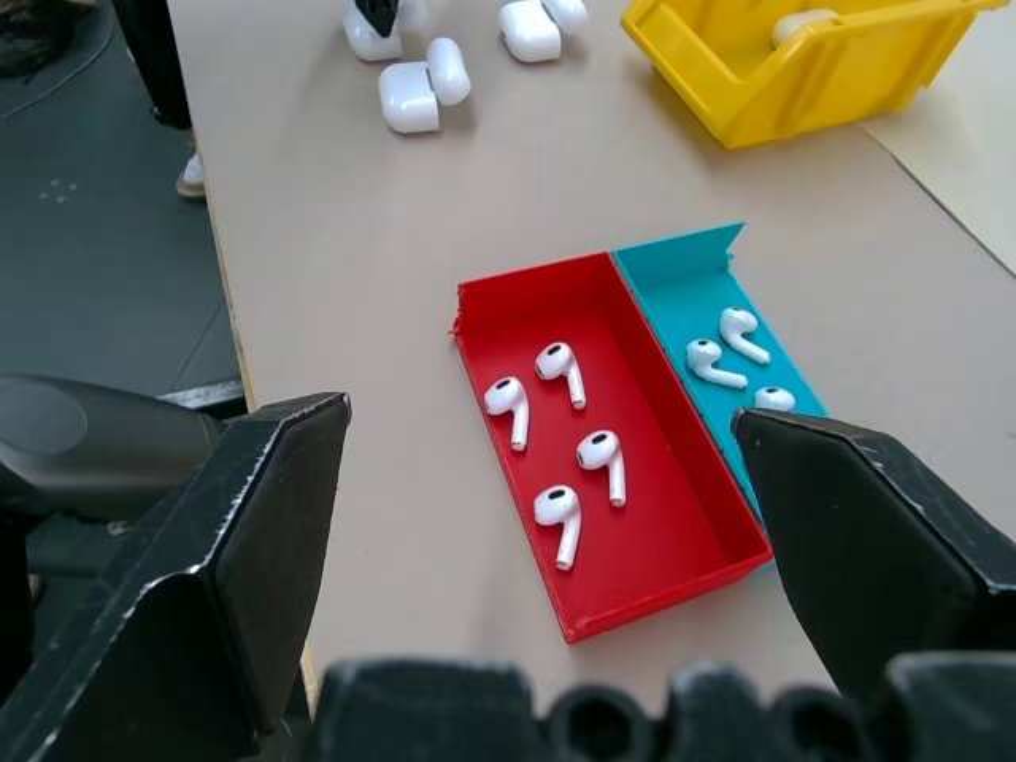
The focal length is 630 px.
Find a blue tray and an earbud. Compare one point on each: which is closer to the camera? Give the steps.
Blue tray: pixel (683, 284), depth ≈ 30.5 cm
Earbud: pixel (556, 364), depth ≈ 26.8 cm
Depths: 26.8 < 30.5
Closer: earbud
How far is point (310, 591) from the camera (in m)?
0.08
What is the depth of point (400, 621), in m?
0.21
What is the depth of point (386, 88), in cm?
35.1
